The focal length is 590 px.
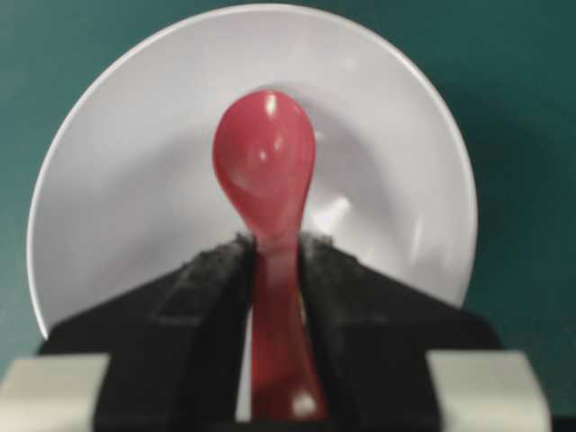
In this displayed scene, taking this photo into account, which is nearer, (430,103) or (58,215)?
(430,103)

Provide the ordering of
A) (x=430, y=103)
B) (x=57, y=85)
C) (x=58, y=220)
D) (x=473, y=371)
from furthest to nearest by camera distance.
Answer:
(x=57, y=85) > (x=58, y=220) > (x=430, y=103) > (x=473, y=371)

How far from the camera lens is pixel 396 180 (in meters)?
0.198

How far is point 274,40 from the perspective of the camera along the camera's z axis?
19.6 cm

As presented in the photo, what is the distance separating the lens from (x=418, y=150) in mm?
186

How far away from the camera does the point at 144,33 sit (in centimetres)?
27.2

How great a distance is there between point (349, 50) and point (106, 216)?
0.344 feet

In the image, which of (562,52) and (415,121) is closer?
(415,121)

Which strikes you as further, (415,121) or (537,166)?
(537,166)

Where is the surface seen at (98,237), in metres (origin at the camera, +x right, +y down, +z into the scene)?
(-0.067, 0.005, 0.212)

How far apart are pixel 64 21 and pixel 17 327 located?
0.148m

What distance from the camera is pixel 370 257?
0.209 metres

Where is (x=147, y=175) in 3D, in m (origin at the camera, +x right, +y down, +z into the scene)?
(-0.053, -0.019, 0.224)

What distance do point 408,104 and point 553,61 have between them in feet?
0.261

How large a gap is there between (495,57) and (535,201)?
60mm

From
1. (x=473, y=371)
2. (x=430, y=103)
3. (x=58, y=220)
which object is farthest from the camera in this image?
(x=58, y=220)

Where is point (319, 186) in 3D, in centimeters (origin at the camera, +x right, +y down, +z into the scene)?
(1.3, -1.4, 22.3)

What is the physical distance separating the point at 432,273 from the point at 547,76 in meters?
0.101

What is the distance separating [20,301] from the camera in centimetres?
25.5

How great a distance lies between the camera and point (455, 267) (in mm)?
167

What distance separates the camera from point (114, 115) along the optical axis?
8.28 inches

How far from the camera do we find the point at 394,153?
0.196 meters

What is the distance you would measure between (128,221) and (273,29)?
8.8cm
